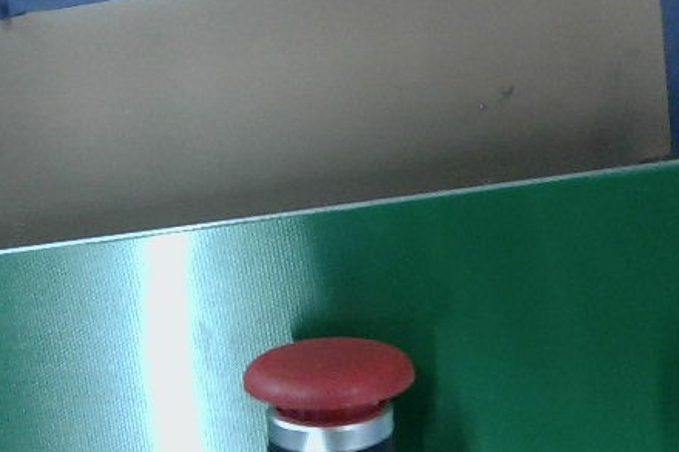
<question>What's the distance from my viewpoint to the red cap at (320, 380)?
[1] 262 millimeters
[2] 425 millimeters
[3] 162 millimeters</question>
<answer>3</answer>
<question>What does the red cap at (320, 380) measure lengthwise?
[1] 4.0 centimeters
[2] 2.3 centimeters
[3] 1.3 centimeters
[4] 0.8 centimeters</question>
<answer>1</answer>
